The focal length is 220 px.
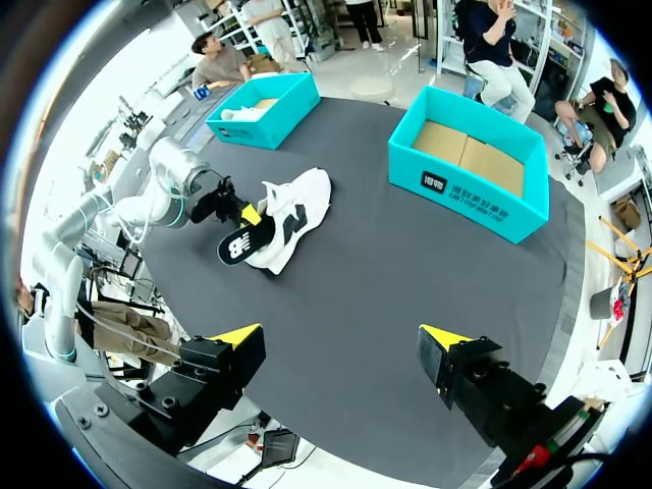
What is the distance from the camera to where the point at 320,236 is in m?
0.506

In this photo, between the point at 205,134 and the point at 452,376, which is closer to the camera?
the point at 452,376

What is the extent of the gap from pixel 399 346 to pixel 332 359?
14.4 centimetres

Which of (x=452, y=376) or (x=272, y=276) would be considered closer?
(x=452, y=376)

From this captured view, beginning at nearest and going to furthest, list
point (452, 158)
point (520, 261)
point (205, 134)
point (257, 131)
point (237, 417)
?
point (520, 261)
point (452, 158)
point (257, 131)
point (237, 417)
point (205, 134)

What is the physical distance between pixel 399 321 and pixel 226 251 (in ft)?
1.241

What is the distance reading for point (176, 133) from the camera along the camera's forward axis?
1.006 m

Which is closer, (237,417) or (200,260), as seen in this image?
(200,260)

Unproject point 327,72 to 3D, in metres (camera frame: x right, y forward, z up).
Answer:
(-0.192, 2.130, 2.378)

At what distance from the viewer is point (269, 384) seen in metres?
0.418

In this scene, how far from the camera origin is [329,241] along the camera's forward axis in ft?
1.630

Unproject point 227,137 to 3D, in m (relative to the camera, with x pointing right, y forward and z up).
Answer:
(-0.459, 0.684, 0.457)

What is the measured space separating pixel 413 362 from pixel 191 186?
0.625m

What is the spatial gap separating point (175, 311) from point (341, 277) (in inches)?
22.81

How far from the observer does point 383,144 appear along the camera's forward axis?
1.831 ft

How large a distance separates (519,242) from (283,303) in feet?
1.954

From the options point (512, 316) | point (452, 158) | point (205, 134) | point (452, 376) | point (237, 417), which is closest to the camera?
point (452, 376)

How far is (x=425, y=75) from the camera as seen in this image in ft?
5.878

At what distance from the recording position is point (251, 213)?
1.391 feet

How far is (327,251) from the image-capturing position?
1.610 ft

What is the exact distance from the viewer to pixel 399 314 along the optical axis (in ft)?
1.369

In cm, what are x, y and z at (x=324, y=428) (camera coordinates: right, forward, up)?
(-4.0, 36.2, -40.4)

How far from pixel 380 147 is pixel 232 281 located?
0.556 m
